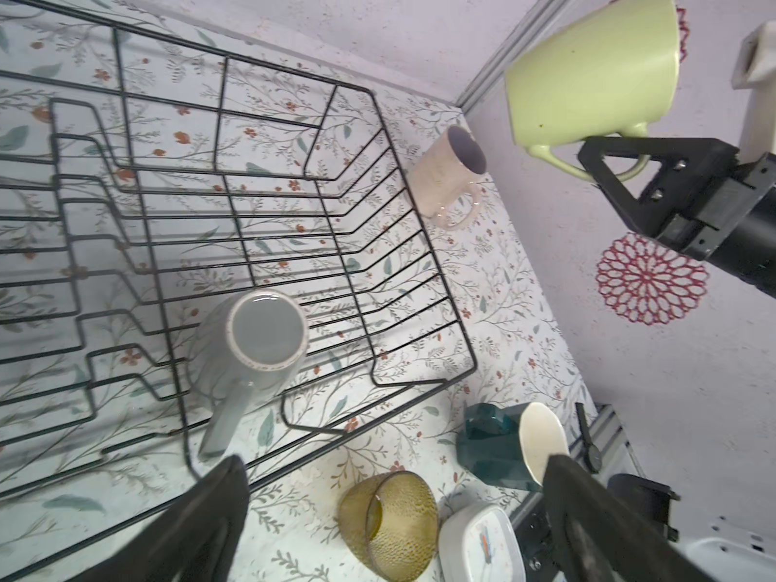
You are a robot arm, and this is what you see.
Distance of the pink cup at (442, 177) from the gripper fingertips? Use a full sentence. The distance from the fingertips to the pink cup at (442, 177) is 0.440 m.
